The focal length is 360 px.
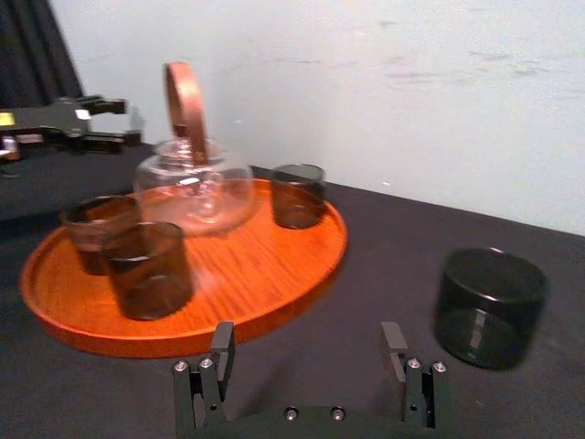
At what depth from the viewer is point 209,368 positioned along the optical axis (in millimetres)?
148

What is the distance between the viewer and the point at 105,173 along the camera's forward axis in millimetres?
667

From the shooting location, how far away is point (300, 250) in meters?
0.382

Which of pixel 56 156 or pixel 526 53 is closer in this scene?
pixel 526 53

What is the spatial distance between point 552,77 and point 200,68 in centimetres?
55.4

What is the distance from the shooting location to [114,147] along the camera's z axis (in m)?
0.401

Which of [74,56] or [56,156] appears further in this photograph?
[74,56]

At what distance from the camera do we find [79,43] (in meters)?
0.889

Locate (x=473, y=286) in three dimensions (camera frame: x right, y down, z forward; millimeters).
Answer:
(138, 47, 275)

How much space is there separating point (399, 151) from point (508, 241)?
0.610ft

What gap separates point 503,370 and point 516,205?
265mm

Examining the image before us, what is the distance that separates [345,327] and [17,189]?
620mm

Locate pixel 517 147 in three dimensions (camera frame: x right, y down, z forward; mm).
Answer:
(258, -90, 412)

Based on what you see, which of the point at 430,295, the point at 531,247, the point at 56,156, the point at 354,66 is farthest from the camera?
the point at 56,156

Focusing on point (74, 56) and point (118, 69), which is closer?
point (118, 69)

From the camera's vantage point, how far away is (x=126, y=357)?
0.841 ft

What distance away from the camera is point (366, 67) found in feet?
1.586

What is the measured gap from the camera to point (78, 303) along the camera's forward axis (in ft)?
1.040

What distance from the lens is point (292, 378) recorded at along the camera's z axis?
240 mm

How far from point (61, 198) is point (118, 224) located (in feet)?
0.970

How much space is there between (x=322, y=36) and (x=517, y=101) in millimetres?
269

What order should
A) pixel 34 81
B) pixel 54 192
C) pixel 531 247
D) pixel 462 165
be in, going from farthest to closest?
1. pixel 34 81
2. pixel 54 192
3. pixel 462 165
4. pixel 531 247

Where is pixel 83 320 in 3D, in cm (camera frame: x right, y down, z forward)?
(-17.4, 7.9, 29.5)
